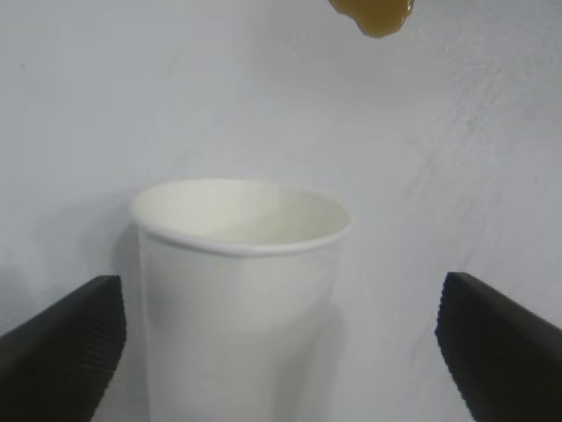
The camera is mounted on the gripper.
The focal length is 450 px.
> How far is the surface at (338, 225) from where the picture was taken (mm)?
167
> How far is the surface at (107, 188) from where the picture was taken (mm)?
166
> How far is the surface at (337, 38) from where the picture was taken (mm)?
163
> How far is the surface at (157, 69) from where the picture was taken (mm)?
163
> How far is the surface at (256, 105) from where the picture was taken (mm)?
164
> How far is the surface at (275, 67) from where the picture was taken (mm)?
163
> I want to know how far the surface at (251, 220) is from the camera. Use mm.
169
> How far is the surface at (338, 225) located from the surface at (256, 105) (mm)?
53
